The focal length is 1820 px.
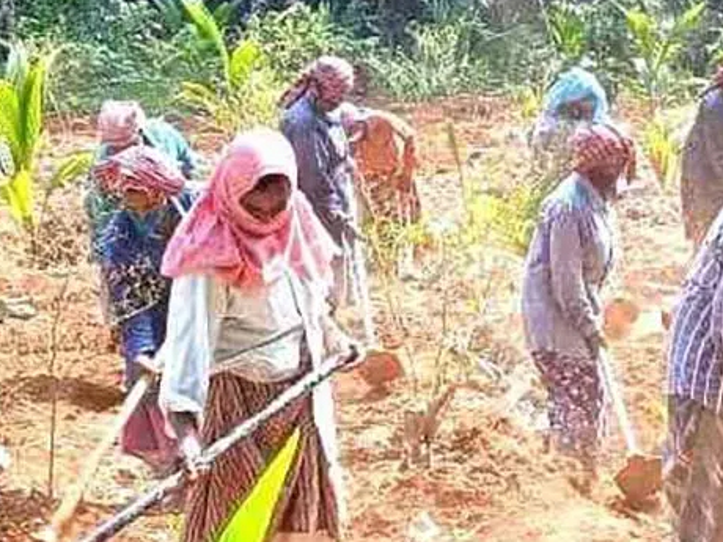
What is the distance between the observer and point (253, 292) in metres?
4.06

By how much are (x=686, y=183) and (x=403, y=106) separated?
259 inches

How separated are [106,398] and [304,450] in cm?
302

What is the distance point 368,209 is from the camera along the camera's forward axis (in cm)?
795

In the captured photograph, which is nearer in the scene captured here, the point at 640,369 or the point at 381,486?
the point at 381,486

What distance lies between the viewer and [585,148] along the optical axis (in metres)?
5.34

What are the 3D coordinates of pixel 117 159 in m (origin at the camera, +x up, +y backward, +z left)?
(0.32, -5.25, 0.70)

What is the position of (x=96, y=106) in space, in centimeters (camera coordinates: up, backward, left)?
(129, -1420, 206)

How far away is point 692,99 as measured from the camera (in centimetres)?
1313

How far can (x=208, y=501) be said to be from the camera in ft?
13.8

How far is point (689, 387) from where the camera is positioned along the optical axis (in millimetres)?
4161

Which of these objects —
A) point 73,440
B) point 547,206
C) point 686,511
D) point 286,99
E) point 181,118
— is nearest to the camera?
point 686,511

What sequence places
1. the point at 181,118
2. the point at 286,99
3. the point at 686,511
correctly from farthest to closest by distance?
1. the point at 181,118
2. the point at 286,99
3. the point at 686,511

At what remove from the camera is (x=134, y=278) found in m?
5.32

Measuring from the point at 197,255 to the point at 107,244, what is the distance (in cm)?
149

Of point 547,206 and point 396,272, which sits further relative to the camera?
point 396,272

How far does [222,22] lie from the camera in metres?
14.2

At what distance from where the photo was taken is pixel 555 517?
5.41 m

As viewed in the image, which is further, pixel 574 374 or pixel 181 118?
pixel 181 118

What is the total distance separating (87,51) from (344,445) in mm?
8857

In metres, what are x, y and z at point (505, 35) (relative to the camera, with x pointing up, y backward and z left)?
(1.97, -15.18, -1.20)

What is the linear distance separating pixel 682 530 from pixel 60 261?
562cm

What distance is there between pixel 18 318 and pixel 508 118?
6.07 m
